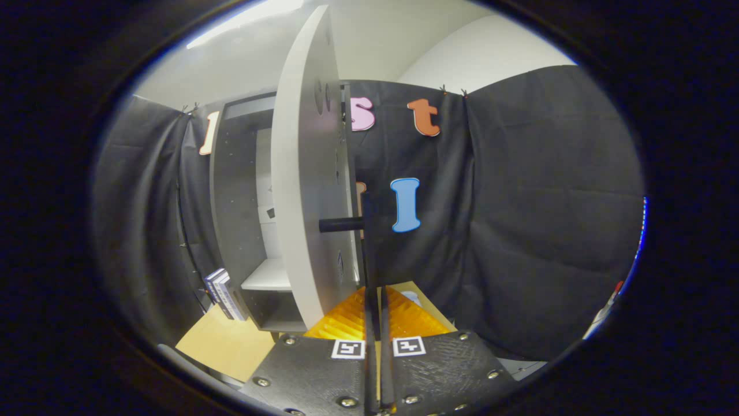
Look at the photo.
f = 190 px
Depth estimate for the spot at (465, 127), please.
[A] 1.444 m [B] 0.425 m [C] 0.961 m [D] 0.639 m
C
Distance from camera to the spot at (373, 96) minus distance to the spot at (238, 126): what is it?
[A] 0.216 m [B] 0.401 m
B
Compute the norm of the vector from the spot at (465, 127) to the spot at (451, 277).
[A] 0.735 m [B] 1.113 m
B
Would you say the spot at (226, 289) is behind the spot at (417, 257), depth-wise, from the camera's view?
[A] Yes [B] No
B
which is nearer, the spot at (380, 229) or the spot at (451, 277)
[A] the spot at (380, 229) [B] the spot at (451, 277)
A
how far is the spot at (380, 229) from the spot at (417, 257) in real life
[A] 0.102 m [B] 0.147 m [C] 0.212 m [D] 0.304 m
D
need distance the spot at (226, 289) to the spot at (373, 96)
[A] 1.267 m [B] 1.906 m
A
